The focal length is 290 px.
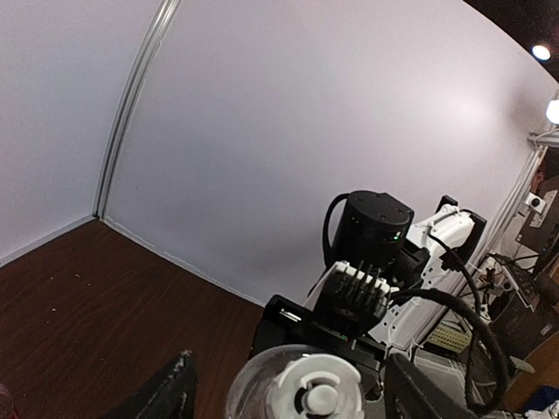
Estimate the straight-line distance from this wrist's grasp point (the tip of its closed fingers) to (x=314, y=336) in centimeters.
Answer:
10.7

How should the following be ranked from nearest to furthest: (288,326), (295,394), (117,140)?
1. (295,394)
2. (288,326)
3. (117,140)

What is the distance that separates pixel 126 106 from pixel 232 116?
11.76 inches

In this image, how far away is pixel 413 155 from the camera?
25.37 inches

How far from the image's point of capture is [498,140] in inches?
23.80

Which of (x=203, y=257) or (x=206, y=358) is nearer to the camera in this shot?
(x=206, y=358)

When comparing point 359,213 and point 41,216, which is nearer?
point 359,213

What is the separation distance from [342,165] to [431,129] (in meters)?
0.237

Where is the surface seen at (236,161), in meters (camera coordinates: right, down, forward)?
(-0.123, -0.138, 0.692)

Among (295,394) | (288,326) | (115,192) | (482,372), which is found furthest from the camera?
(482,372)

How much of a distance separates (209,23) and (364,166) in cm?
52.5

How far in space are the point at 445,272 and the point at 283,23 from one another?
0.643 meters

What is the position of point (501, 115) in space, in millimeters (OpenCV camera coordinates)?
(550, -264, 586)

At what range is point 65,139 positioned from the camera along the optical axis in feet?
1.655

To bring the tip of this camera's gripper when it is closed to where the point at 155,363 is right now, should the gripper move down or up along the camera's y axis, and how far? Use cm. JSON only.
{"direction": "down", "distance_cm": 19.5}

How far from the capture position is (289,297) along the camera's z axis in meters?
0.774

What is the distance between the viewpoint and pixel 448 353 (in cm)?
86.9

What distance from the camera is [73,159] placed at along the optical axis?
0.562 metres

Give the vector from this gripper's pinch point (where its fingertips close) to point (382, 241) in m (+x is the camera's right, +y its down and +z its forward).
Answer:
(0.075, -0.035, 0.133)

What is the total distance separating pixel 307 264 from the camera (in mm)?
744

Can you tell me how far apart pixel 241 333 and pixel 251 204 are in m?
0.307

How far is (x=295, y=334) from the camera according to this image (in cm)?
19.3

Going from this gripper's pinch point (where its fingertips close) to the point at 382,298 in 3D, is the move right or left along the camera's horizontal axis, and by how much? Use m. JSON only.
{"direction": "right", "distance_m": 0.048}

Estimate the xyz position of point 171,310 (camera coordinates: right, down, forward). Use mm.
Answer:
(-241, 192, 561)

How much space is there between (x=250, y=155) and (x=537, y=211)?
2.543 feet

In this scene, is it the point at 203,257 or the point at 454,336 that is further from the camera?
the point at 454,336

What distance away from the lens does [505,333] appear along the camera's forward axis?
1635 mm
